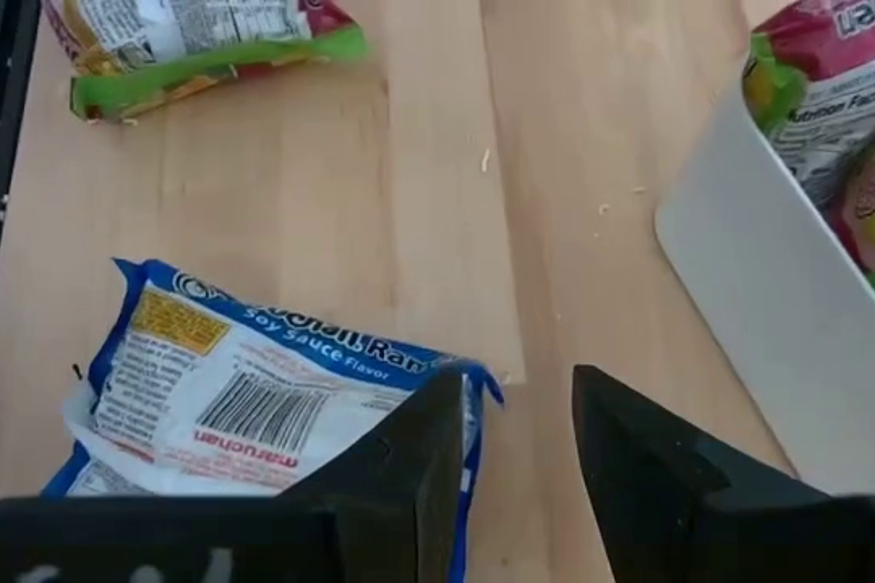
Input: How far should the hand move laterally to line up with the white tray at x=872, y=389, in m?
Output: Right 0.100 meters.
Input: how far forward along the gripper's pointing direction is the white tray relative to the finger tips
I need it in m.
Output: 0.030 meters.
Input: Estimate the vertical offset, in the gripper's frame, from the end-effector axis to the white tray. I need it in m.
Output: Down 0.020 meters.
